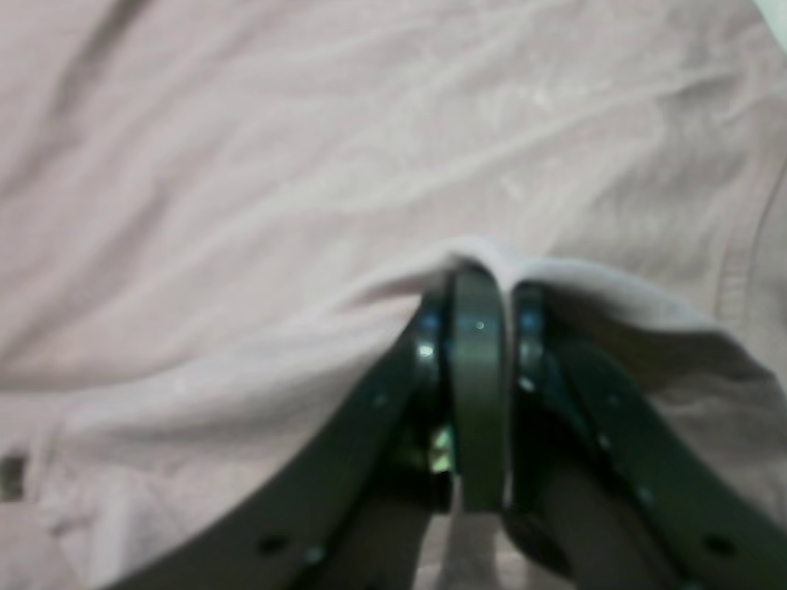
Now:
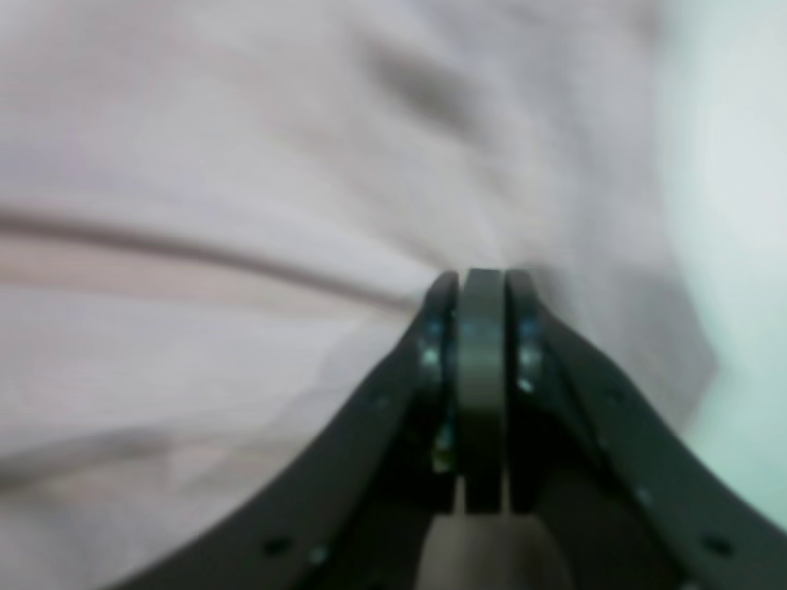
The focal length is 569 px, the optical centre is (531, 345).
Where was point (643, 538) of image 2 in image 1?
on the gripper
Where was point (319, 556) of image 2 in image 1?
on the gripper
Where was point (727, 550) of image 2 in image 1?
on the gripper
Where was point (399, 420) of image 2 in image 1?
on the gripper
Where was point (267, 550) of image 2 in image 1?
on the gripper
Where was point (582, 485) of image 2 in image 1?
on the gripper
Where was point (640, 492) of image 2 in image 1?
on the gripper
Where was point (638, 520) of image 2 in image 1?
on the gripper
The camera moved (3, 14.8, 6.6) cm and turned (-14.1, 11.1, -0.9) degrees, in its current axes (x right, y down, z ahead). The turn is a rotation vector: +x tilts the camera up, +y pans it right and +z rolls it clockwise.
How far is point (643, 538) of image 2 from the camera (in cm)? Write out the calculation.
Same point in image 1: it moves with the camera, so can't triangulate
Depth by eye ~ 6.0 cm
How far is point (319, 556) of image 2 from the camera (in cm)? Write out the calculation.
Same point in image 1: it moves with the camera, so can't triangulate
Depth by eye ~ 5.7 cm
